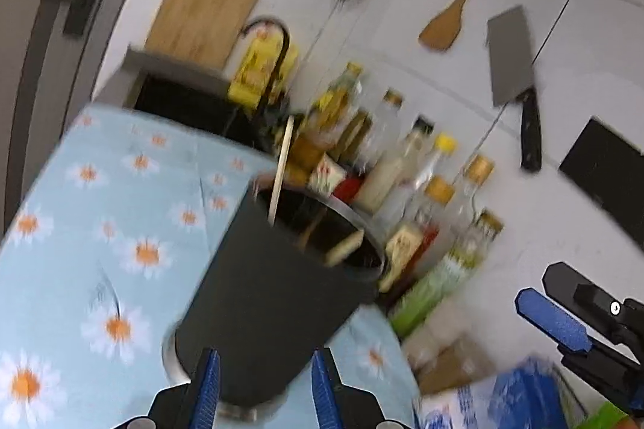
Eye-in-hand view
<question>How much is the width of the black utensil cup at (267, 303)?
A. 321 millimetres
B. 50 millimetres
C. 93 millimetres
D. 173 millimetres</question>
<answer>C</answer>
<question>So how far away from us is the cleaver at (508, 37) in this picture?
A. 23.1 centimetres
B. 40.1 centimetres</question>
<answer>B</answer>
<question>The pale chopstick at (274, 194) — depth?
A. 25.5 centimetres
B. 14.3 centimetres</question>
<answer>A</answer>
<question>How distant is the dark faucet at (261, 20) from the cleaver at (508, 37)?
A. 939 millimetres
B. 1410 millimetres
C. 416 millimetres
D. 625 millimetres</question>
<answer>D</answer>
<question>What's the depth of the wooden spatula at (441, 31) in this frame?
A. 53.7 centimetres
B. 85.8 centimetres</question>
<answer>A</answer>
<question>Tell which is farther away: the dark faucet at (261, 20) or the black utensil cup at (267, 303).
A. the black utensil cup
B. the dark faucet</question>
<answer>B</answer>
